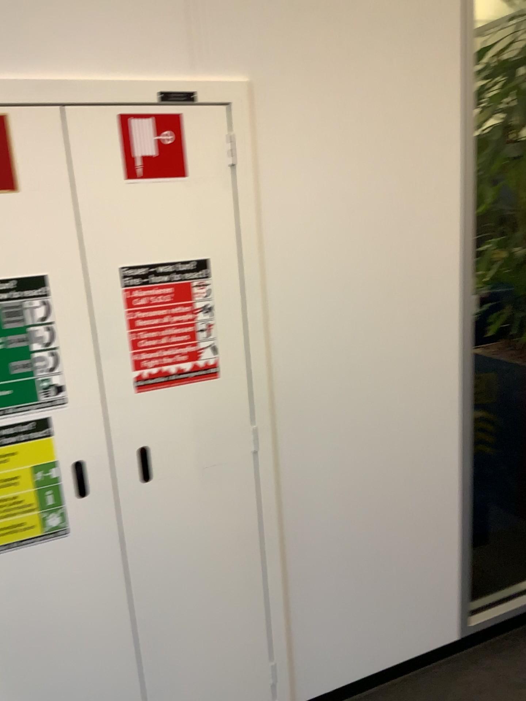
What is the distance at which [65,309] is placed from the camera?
123cm

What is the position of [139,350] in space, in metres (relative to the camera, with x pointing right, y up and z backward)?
(-0.27, -0.02, -1.30)

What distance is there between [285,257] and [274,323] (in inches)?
6.3

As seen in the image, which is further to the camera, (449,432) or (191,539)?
(449,432)

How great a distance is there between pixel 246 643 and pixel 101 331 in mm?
931

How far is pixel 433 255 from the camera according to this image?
157cm

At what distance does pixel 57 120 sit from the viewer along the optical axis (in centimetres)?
115

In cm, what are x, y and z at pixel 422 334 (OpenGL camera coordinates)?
(44, 2, -160)

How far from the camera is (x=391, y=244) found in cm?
151

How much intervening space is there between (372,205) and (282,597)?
107 cm

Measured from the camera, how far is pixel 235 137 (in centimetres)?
129

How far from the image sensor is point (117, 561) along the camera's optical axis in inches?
54.2

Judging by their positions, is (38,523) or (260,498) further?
(260,498)

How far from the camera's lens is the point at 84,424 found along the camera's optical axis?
4.22 ft

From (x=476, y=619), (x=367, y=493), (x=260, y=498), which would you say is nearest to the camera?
(x=260, y=498)

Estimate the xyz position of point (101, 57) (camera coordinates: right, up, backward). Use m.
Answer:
(-0.32, 0.57, -1.18)

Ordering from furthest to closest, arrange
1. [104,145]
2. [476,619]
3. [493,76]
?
1. [493,76]
2. [476,619]
3. [104,145]

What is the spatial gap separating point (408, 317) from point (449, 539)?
2.34 feet

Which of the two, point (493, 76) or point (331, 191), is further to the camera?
point (493, 76)

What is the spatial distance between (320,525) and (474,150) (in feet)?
5.43

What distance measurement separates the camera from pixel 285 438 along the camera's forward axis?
150 cm

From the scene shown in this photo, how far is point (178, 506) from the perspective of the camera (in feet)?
4.62

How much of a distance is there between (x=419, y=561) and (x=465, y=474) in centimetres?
30
